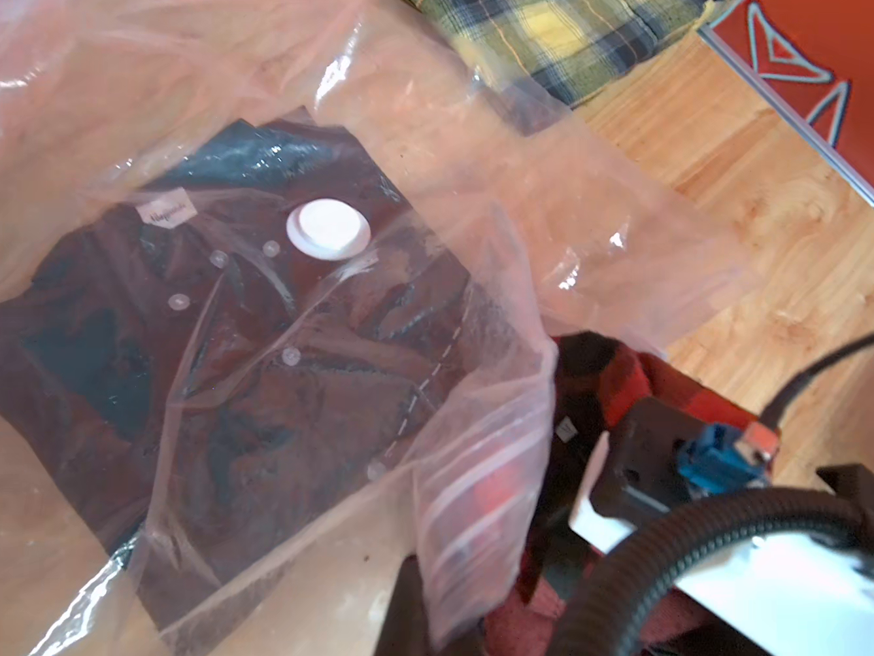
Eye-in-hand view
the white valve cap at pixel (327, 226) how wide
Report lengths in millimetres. 60 millimetres
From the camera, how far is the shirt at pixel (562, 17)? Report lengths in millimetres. 384 millimetres
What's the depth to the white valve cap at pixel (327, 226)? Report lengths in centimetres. 32.5 centimetres
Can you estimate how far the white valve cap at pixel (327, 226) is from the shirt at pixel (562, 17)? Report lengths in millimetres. 272 millimetres
